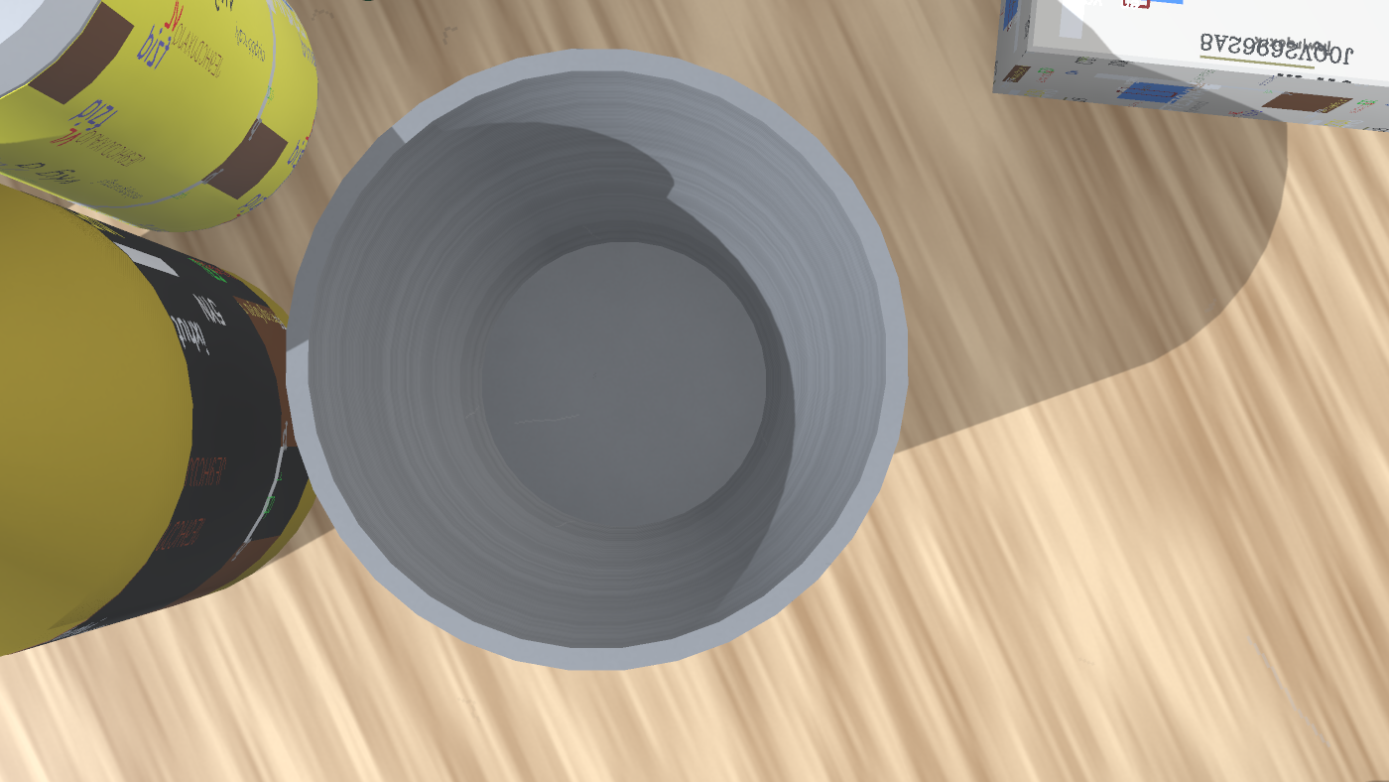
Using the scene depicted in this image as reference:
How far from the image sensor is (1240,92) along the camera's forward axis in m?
0.349

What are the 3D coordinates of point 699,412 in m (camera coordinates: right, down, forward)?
(0.001, 0.004, 0.366)

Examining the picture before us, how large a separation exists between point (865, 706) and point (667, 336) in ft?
0.257

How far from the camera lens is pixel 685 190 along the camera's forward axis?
0.321 m

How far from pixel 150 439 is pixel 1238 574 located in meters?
0.210

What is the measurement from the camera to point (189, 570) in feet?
0.989

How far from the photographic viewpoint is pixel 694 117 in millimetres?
280

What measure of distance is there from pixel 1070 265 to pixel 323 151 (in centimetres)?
14.2

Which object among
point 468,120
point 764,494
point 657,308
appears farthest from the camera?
point 657,308

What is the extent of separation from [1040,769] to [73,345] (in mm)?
204

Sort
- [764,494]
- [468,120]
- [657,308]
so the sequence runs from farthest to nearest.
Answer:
[657,308] → [764,494] → [468,120]

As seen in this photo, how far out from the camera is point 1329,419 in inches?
14.57

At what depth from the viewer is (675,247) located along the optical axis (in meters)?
0.364

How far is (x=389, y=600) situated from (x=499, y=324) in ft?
0.183

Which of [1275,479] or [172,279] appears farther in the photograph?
[1275,479]

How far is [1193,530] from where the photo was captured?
0.369 meters

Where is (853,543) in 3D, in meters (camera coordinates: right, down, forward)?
(0.030, 0.029, 0.369)

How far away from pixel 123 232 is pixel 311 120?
77mm

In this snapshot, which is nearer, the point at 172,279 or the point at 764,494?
the point at 172,279

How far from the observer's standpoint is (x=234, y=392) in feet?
0.966

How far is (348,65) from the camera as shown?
0.372 m

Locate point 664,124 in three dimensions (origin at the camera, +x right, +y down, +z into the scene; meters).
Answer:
(-0.004, -0.039, 0.289)

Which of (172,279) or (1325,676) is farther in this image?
(1325,676)
